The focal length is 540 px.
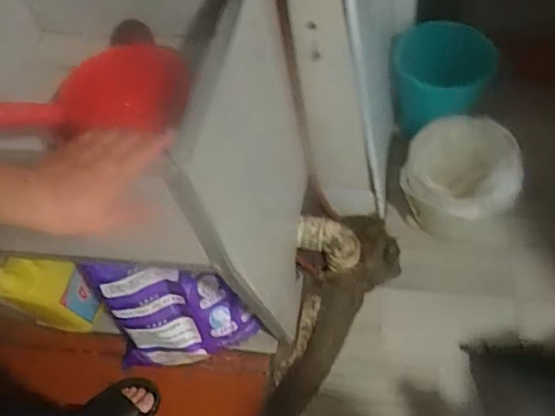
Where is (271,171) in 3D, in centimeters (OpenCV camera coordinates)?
(-1.1, -7.6, 112.7)

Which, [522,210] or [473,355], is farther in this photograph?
[522,210]

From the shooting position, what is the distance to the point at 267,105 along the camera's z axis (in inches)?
40.87

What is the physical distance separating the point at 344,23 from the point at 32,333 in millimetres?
932

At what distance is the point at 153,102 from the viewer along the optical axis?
0.809 metres

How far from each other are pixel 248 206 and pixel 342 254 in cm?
24.9

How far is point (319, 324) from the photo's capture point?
1262 mm

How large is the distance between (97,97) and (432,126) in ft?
2.739

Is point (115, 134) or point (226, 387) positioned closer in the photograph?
point (115, 134)

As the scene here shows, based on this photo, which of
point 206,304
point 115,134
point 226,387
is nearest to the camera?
point 115,134

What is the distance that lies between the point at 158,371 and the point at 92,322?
0.173 metres

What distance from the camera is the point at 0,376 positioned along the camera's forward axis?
1.194m

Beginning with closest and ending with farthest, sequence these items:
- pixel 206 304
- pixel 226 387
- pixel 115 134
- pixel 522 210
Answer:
pixel 115 134
pixel 206 304
pixel 226 387
pixel 522 210

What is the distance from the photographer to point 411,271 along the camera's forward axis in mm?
1295

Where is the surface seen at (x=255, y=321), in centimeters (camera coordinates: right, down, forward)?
(-4.1, 22.7, 111.0)

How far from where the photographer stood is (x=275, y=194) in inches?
45.17

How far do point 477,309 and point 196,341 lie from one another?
626mm

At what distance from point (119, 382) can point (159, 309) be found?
0.788 feet

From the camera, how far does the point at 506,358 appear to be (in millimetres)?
1130

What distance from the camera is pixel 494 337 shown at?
3.812 feet

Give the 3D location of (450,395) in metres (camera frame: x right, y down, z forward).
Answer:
(0.365, 0.395, 1.124)

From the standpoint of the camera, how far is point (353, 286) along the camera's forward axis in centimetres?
129.1

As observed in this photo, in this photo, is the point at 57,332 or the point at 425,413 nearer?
the point at 425,413
